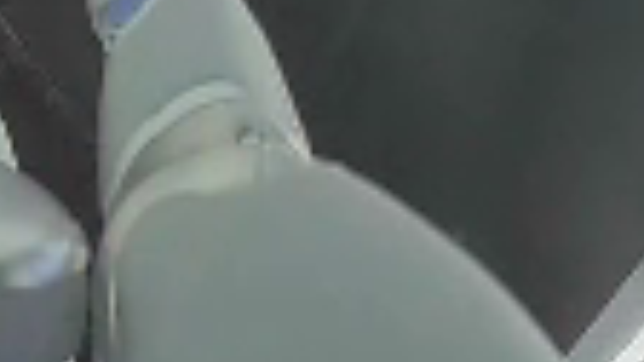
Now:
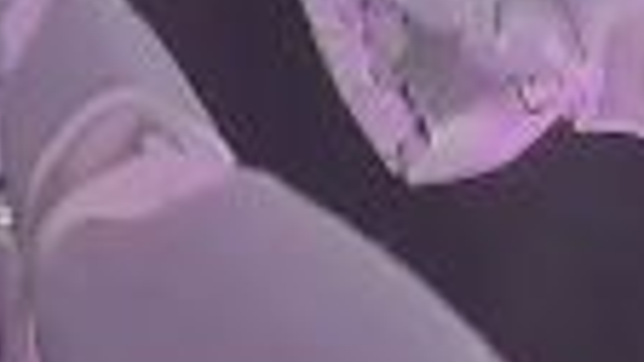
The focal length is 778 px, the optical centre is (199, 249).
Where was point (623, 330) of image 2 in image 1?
[553, 9]
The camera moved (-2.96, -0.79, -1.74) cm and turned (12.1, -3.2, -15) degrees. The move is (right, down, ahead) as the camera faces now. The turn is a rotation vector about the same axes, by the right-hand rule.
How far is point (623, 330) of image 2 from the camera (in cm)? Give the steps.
In image 1: (553, 9)
Lens distortion: too large to triangulate
Depth ~ 103.8 cm
